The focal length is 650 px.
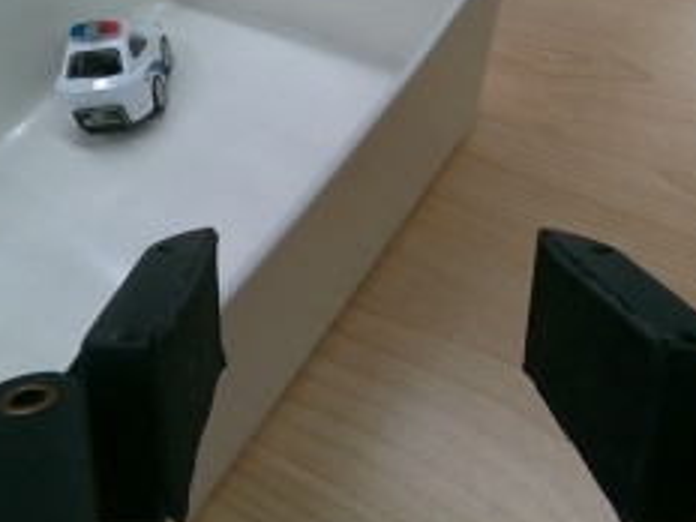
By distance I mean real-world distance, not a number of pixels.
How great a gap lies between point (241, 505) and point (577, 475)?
0.323 feet

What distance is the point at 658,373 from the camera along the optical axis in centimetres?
7.1

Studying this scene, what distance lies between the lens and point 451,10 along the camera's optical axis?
6.54 inches

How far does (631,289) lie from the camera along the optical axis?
0.269 feet

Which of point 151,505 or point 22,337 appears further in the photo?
point 22,337

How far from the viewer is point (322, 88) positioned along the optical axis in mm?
286

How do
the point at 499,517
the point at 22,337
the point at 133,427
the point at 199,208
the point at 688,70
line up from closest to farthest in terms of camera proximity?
the point at 133,427 < the point at 499,517 < the point at 22,337 < the point at 199,208 < the point at 688,70

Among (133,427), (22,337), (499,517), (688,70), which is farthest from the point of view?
(688,70)

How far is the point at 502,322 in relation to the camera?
0.221 meters

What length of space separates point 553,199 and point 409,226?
2.15 inches

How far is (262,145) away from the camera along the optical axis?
271 mm

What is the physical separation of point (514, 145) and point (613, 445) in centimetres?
19.7

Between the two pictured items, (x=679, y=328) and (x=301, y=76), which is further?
(x=301, y=76)

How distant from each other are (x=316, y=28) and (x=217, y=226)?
0.371 ft

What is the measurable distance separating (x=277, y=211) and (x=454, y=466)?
114 mm

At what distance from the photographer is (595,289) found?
0.272 ft

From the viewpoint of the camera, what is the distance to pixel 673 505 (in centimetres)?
7.6

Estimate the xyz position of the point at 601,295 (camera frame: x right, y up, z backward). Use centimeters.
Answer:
(3.1, -0.4, -8.1)

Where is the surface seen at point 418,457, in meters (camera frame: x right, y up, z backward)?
(0.021, -0.059, -0.199)

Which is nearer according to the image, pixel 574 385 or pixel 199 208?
pixel 574 385

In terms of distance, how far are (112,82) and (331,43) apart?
0.101 metres

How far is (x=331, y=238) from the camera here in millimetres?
168

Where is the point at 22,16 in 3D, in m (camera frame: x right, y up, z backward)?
(-0.141, 0.106, -0.272)
